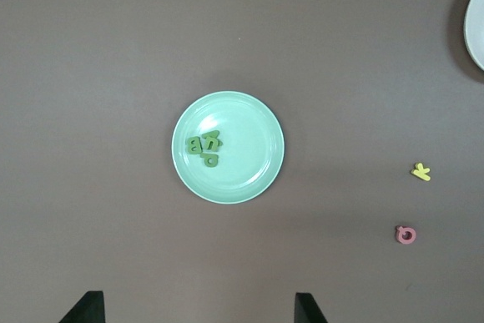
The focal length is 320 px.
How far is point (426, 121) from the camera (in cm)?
57.1
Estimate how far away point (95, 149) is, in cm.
61.2
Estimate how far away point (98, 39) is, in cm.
57.6
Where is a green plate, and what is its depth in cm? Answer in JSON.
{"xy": [249, 152], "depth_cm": 59.4}
